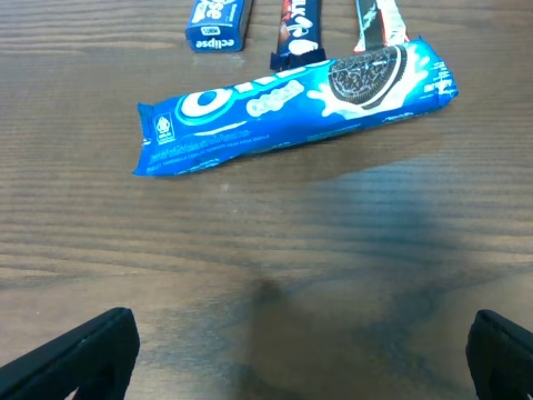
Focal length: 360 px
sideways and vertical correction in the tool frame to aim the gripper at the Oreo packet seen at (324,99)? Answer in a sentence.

Shift 0.6 inches to the right and 1.4 inches up.

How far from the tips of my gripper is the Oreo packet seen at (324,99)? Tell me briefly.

Estimated at 5.2 inches.

